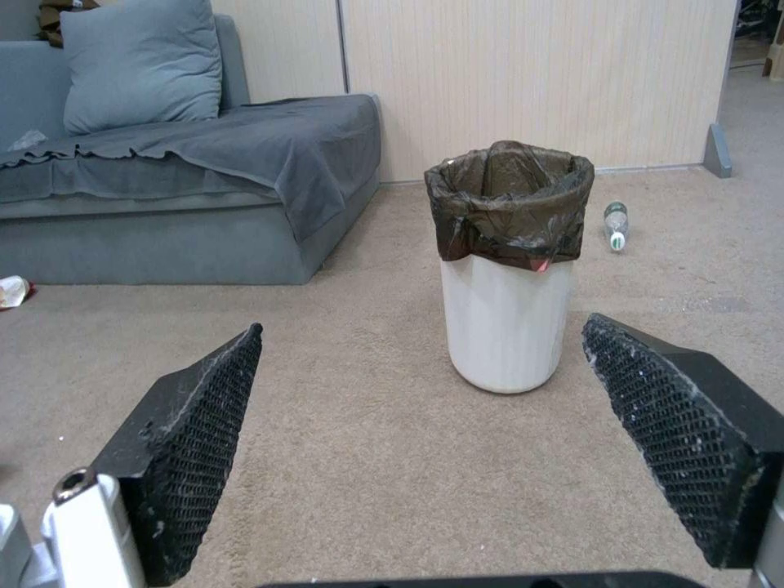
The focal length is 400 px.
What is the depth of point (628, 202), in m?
1.055
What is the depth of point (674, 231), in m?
0.893
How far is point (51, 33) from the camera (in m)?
1.457
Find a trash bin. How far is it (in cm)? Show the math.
Location: (521, 309)
Endpoints: (440, 255), (571, 278)
Apparent span = √((571 - 440)² + (278 - 255)²) = 133 px
Real span ≈ 18.0 cm
Depth = focal length · real span / apparent span = 400 · 18.0 / 133 = 54.1 cm
